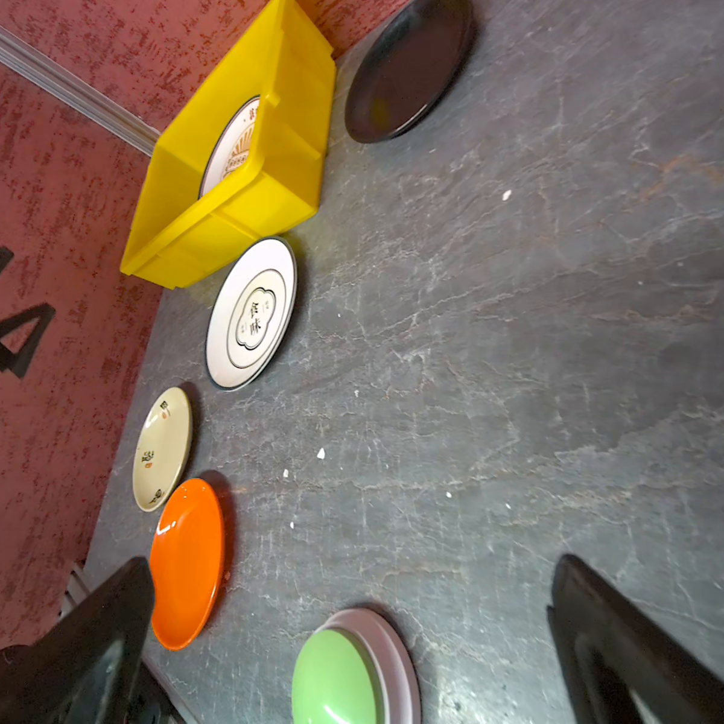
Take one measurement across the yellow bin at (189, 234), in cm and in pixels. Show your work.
Real span ~ 39.2 cm
Edge pixels: (153, 281), (331, 56)
Span in pixels = sqrt((331 - 153)**2 + (281 - 56)**2) = 287 px
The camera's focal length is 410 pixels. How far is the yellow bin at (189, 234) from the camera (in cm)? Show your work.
Depth = focal length * real span / span in pixels = 410 * 39.2 / 287 = 56.0 cm
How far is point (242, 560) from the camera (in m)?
0.39
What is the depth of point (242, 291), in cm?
52.6
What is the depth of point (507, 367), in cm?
25.9
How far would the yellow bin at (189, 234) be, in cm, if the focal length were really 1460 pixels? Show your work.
Depth = focal length * real span / span in pixels = 1460 * 39.2 / 287 = 199.4 cm
